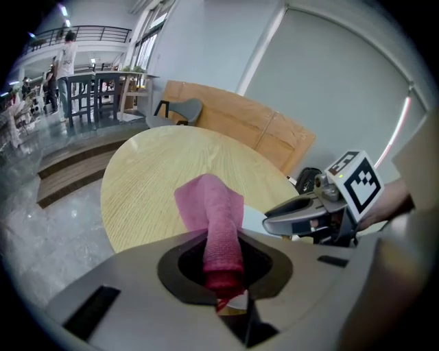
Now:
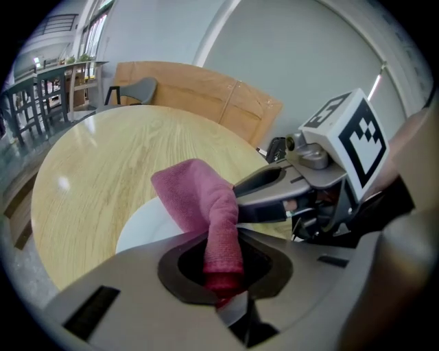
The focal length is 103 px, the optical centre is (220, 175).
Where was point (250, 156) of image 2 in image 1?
[284, 185]
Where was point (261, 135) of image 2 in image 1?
[293, 164]
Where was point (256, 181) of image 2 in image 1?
[290, 206]
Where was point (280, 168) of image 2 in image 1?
[309, 198]
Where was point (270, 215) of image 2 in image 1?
[300, 227]
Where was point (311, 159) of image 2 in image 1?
[329, 194]
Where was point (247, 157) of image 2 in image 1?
[282, 185]
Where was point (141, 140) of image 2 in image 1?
[204, 159]
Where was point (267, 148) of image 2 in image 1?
[297, 177]
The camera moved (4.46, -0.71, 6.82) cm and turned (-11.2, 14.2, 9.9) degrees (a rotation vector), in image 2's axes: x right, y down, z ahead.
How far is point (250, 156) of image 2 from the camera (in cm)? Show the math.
In image 1: (284, 185)
Lens distortion: too large to triangulate
Depth by eye: about 33.8 cm
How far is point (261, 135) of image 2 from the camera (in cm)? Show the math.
In image 1: (293, 164)
Lens distortion: too large to triangulate
Depth by eye: about 84.7 cm
